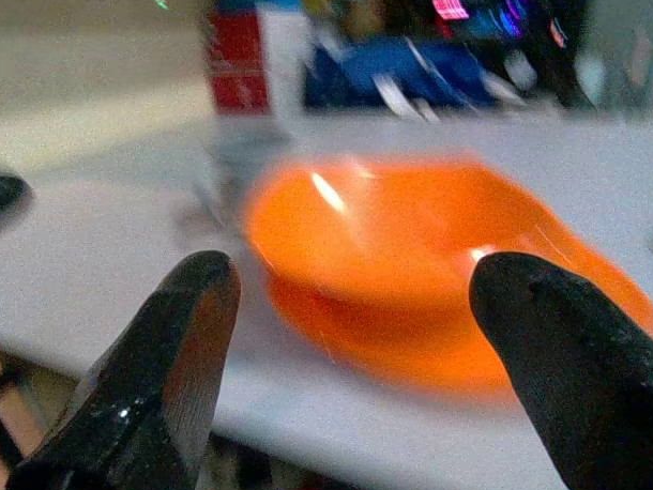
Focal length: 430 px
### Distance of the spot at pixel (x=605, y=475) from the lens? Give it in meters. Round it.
0.06 m.

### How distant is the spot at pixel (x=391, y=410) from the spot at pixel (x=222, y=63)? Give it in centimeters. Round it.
Estimated: 92 cm.

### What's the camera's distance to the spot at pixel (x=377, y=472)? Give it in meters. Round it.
The depth is 0.17 m.

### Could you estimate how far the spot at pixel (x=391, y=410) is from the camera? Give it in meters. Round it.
That's 0.19 m.

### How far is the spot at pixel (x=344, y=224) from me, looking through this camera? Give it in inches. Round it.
Depth: 12 in.

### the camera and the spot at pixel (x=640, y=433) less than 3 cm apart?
no

